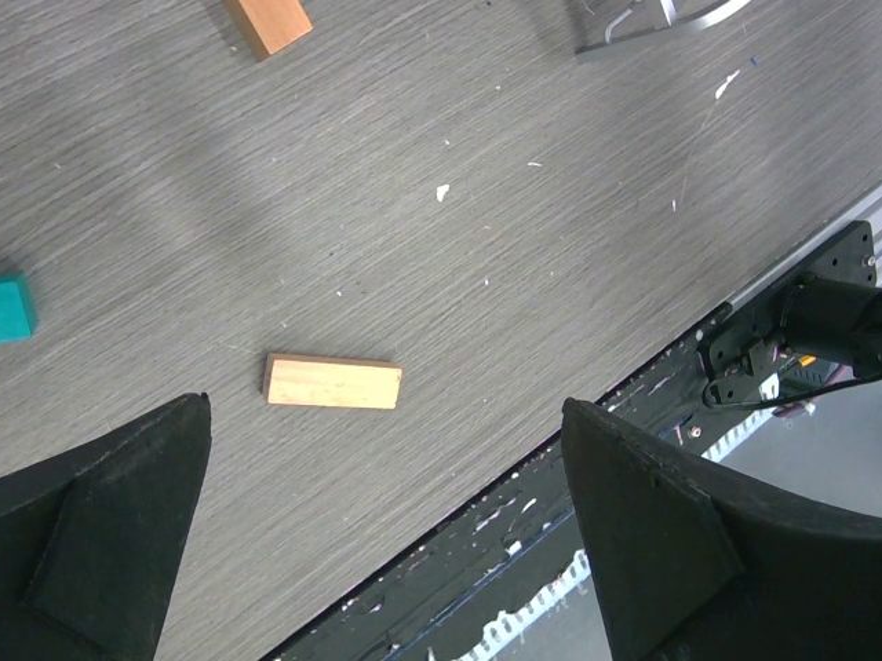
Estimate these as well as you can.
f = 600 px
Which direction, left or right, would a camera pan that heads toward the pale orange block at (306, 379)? Left
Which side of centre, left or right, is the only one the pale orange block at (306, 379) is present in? Left
